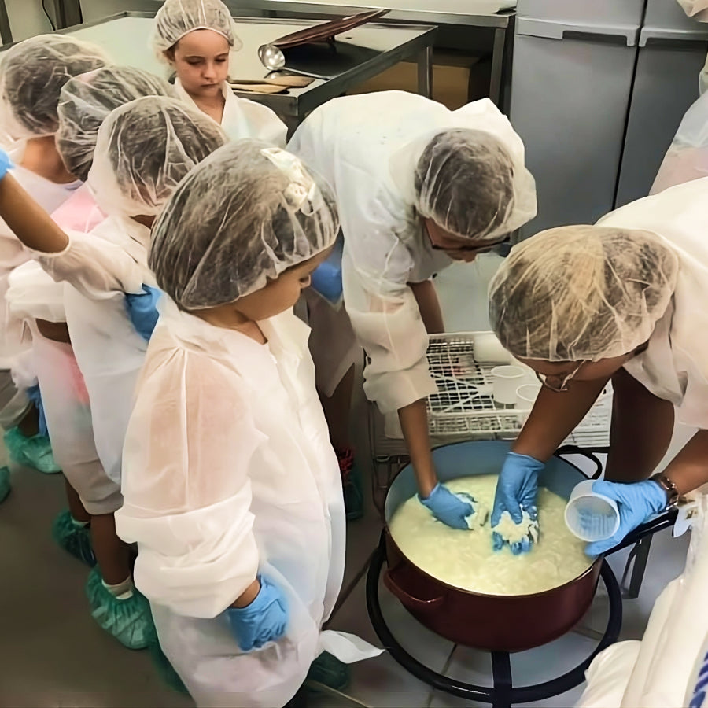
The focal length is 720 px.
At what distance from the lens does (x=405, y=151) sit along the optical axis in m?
1.27

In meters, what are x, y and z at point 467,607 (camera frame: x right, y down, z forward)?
(0.17, 0.39, 1.11)

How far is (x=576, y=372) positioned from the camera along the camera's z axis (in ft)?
3.56

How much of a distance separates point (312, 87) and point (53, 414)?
3.92ft

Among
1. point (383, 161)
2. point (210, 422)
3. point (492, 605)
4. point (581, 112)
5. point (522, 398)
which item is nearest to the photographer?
point (210, 422)

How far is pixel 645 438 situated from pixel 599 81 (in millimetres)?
1420

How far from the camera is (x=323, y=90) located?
2.06m

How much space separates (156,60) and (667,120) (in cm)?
165

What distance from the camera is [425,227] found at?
1.30 meters

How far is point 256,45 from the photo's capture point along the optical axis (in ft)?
7.98

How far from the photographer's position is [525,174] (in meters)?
1.26

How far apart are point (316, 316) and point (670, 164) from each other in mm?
1120

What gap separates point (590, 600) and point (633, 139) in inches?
69.1

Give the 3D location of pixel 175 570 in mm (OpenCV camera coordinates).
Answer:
(-221, 269, 896)

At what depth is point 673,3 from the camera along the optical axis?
2211mm

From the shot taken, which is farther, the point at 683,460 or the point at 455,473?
the point at 455,473

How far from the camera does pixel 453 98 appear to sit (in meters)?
3.00

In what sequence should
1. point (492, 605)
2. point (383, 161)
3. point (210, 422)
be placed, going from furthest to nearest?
1. point (383, 161)
2. point (492, 605)
3. point (210, 422)

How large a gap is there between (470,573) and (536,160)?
1764 millimetres

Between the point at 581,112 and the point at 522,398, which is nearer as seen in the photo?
the point at 522,398

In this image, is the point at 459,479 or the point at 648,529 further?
the point at 459,479

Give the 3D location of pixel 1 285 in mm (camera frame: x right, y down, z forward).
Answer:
(-708, -138, 1447)

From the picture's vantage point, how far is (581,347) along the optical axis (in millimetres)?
1014
